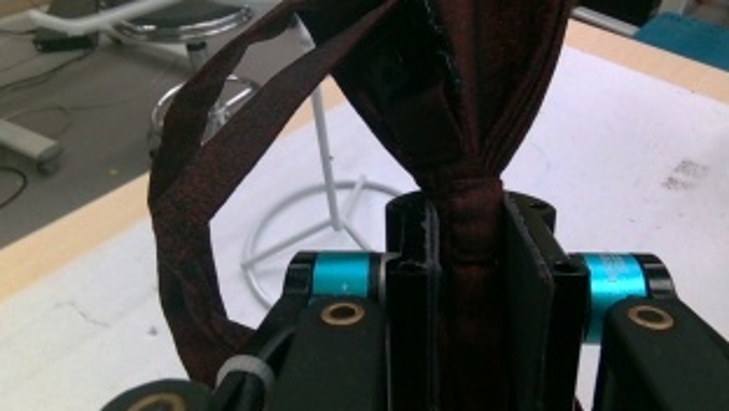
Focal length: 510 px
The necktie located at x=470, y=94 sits 8.3 centimeters from the camera.
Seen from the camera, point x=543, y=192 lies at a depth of 39.7 centimeters.
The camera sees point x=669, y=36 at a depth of 151.4 centimeters.
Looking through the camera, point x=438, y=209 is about 8.8 centimeters away.
